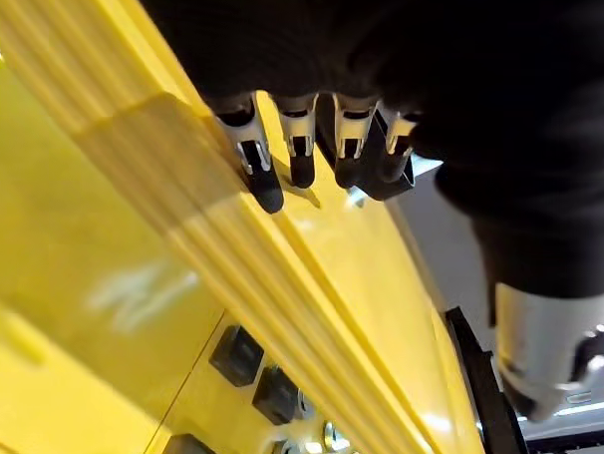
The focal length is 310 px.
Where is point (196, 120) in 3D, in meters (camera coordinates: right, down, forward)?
(-0.039, -0.040, 0.120)

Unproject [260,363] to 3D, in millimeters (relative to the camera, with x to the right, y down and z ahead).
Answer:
(-106, 351, 782)

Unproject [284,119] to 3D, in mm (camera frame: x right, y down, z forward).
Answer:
(-7, -44, 131)

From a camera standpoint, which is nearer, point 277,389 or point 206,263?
point 206,263

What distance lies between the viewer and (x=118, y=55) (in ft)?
0.356

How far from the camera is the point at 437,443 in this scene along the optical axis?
0.220m

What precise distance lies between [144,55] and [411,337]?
28.6 centimetres

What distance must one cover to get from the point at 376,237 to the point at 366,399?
0.536ft

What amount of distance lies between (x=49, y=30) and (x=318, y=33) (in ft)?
0.325

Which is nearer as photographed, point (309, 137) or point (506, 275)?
point (506, 275)

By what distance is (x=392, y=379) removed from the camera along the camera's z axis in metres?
0.180

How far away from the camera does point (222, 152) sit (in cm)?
12.4

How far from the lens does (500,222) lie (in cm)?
7.4

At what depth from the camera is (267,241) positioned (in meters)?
0.137

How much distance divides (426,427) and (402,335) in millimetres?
67

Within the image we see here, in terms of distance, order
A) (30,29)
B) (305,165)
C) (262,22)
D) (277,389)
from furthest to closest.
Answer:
(277,389) > (305,165) > (30,29) > (262,22)

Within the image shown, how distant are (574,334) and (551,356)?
0.011 meters

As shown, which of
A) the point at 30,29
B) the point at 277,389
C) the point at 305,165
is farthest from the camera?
the point at 277,389

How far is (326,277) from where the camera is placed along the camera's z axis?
15.6cm

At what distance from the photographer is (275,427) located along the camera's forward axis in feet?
2.467

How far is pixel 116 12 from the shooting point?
0.345 ft

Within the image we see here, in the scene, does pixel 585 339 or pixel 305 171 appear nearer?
pixel 585 339

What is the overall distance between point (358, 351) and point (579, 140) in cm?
14.2
